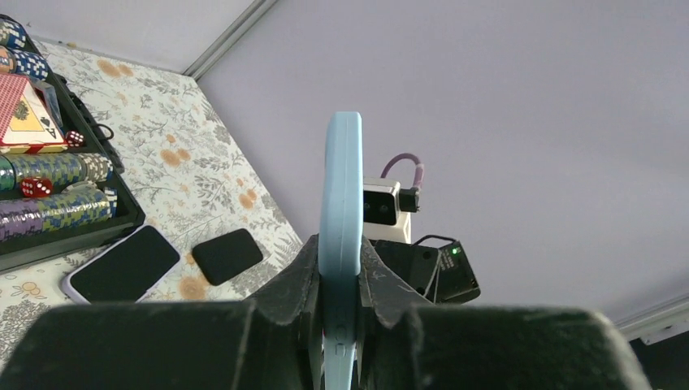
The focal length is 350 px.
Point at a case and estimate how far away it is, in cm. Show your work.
Location: (342, 188)
Edges: (318, 249), (360, 251)
Size in the image = √((360 − 318)² + (251 − 249)²) = 42 px
True size ≈ 1.2 cm
Distance from the camera = focal length × true size ÷ size in the image = 350 × 1.2 ÷ 42 = 10.0 cm
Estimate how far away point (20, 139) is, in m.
0.361
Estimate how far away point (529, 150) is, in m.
0.717
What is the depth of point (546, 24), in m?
0.669
